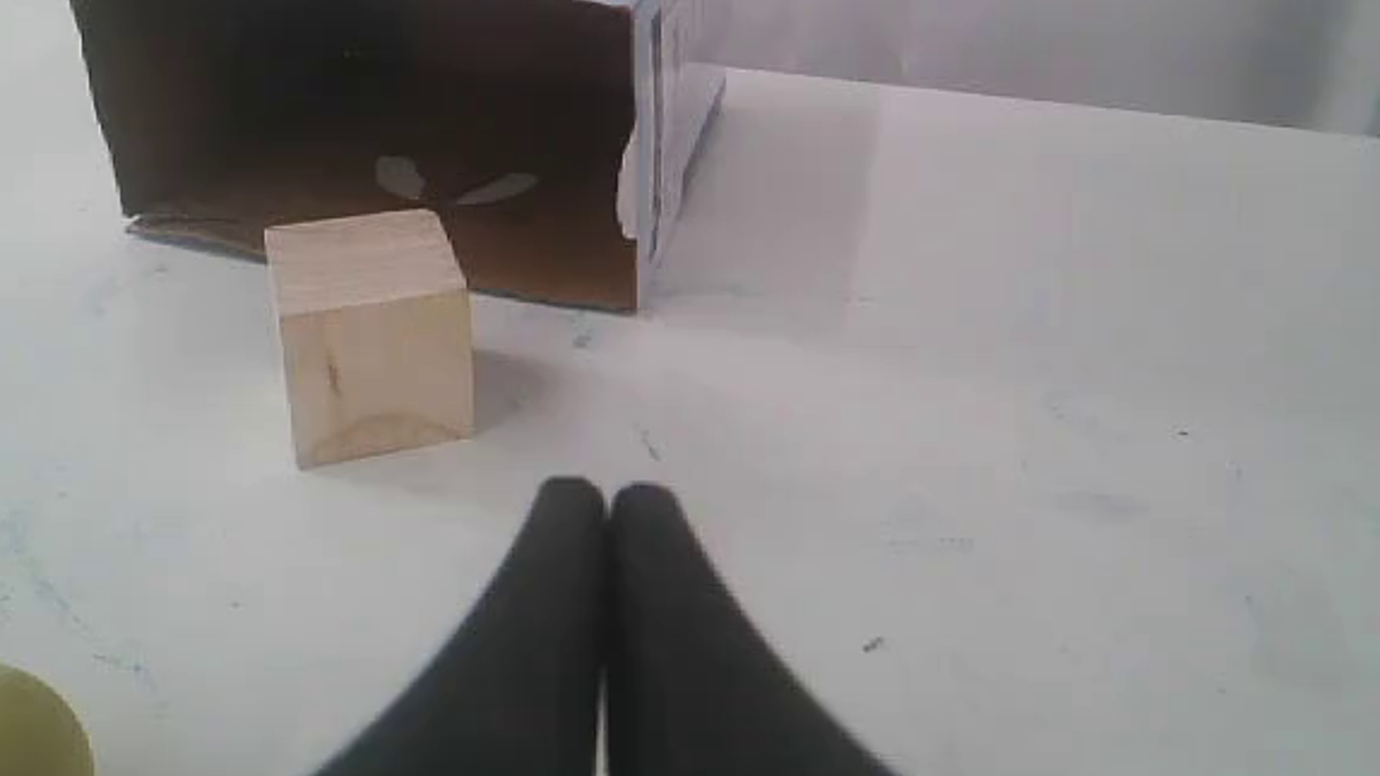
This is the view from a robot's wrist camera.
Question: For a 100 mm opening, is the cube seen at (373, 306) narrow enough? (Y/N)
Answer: Y

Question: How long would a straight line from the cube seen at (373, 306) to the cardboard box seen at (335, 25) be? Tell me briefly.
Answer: Approximately 138 mm.

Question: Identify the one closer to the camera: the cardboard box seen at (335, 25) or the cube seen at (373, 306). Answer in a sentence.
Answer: Pretty sure it's the cube.

